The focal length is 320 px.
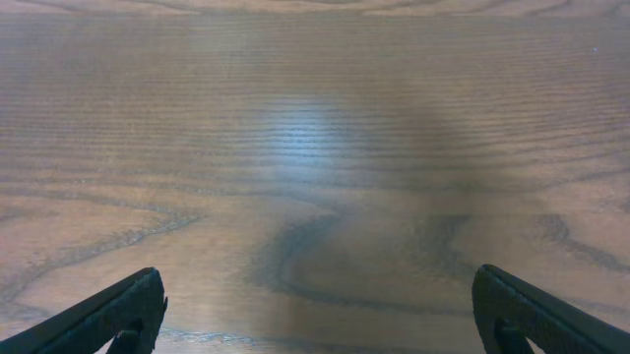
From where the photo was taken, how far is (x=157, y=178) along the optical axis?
0.654 feet

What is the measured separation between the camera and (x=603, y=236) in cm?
18.6

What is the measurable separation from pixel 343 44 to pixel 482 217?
16.2 centimetres

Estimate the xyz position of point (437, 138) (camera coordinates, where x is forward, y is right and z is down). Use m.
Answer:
(0.214, 0.084, -0.025)

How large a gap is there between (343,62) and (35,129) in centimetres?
22.0

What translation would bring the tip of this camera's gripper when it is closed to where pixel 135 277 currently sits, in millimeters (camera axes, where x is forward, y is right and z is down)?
(-8, -48, -7)

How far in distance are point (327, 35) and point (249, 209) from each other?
6.13 inches

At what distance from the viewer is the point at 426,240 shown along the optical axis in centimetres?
18.4

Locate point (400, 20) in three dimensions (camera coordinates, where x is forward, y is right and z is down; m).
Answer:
(0.265, 0.074, -0.130)

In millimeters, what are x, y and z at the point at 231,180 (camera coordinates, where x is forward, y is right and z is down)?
(199, -50, 3)

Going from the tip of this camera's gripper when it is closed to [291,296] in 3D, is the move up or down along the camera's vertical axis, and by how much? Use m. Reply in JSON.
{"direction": "down", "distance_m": 0.030}

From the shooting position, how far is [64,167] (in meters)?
0.202

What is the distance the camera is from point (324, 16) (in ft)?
0.873

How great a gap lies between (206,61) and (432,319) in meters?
0.230

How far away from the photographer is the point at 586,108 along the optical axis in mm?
227

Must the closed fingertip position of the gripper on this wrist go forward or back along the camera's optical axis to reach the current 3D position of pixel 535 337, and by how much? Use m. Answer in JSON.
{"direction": "back", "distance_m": 0.030}

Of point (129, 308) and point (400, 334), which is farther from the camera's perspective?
point (400, 334)

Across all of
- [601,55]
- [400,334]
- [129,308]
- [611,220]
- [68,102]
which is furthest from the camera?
[601,55]

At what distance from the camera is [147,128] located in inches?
8.49

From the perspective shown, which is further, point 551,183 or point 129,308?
point 551,183

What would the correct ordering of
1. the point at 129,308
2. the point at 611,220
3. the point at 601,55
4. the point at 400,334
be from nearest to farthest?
1. the point at 129,308
2. the point at 400,334
3. the point at 611,220
4. the point at 601,55

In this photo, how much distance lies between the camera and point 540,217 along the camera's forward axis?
0.190 m

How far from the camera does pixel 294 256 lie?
0.589 ft

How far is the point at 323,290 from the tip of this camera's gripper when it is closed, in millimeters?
82

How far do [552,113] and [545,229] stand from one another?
0.091 meters

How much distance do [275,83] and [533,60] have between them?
201 millimetres

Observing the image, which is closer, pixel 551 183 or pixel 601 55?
pixel 551 183
